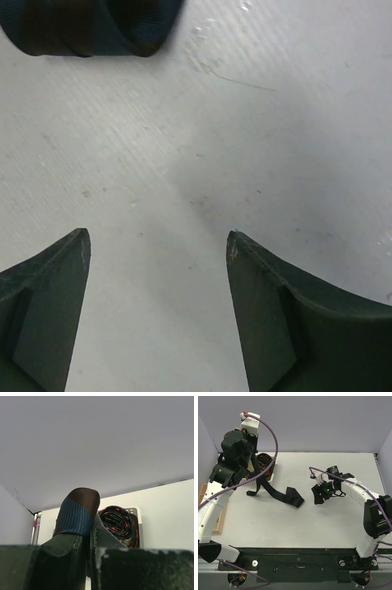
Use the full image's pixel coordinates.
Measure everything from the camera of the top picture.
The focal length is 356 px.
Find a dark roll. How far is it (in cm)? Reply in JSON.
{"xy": [86, 25], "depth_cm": 15.8}
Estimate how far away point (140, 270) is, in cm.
23.6
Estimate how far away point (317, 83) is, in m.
0.181
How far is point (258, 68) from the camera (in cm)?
18.6
